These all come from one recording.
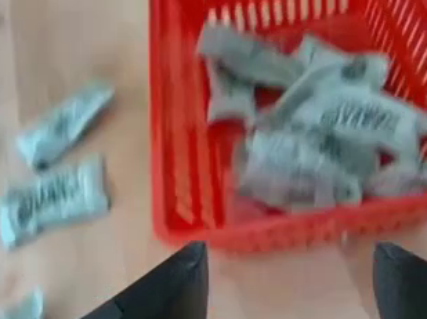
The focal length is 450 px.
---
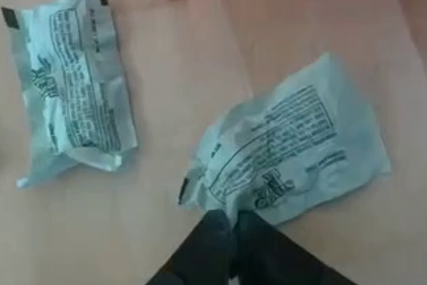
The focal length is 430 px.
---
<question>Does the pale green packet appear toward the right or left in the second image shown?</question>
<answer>Right</answer>
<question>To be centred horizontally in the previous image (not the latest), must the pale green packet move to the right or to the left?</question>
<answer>Right</answer>
